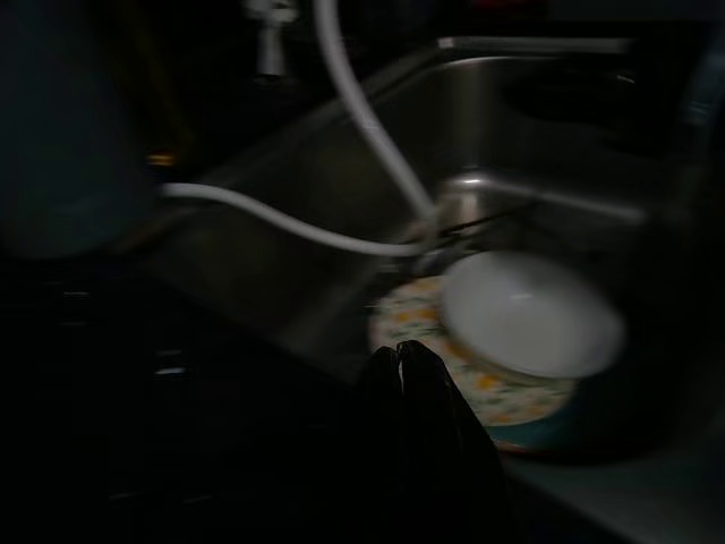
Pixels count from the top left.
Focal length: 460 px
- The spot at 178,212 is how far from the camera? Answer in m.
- 0.328m, roughly.
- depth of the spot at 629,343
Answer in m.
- It's 0.416m away.
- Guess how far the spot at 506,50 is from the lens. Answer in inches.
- About 21.0in from the camera.
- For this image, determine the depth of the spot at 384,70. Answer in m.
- Depth: 0.499m.
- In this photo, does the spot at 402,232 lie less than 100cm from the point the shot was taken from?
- yes
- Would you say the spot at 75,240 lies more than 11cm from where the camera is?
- yes
